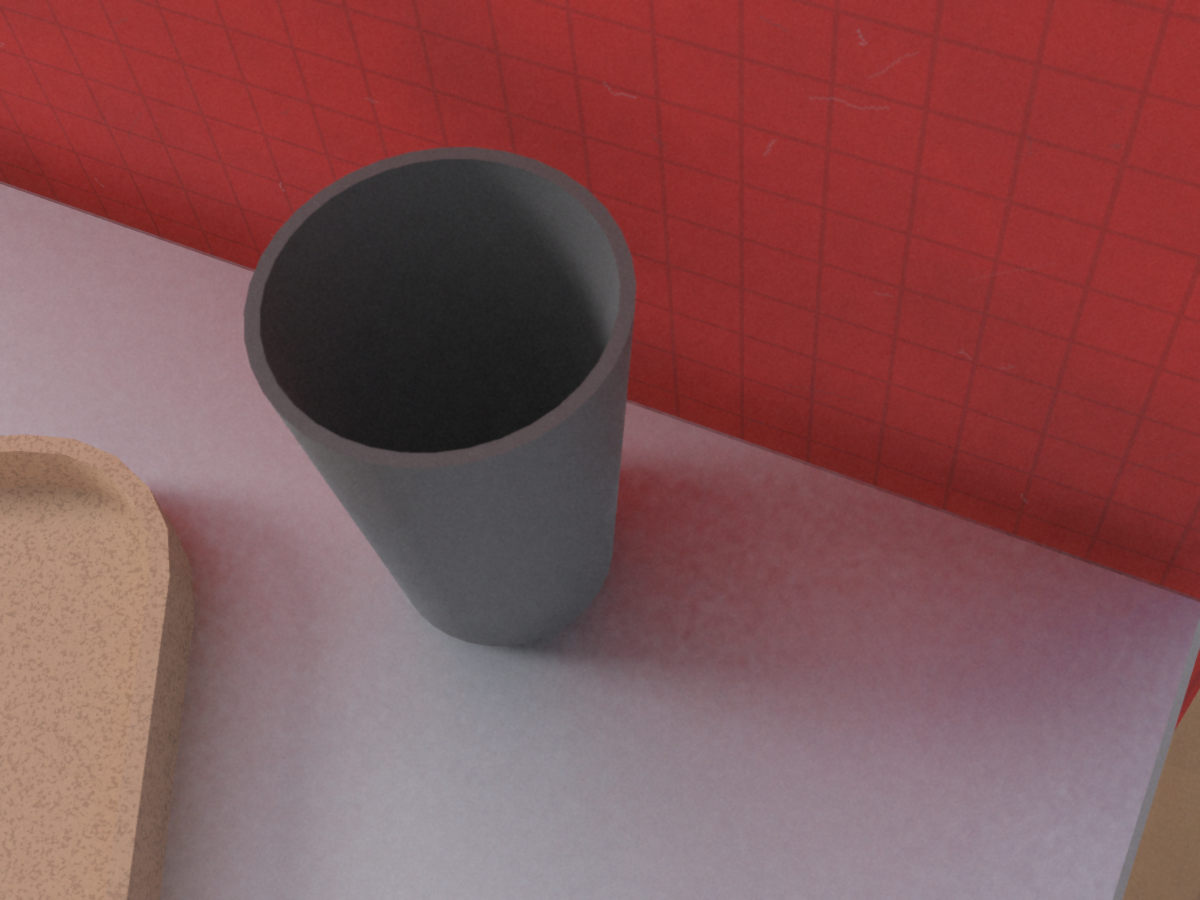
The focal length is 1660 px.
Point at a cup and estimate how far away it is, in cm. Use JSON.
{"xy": [458, 357], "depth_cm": 36.7}
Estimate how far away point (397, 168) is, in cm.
32.1
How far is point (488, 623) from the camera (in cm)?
36.1
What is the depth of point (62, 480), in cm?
39.9
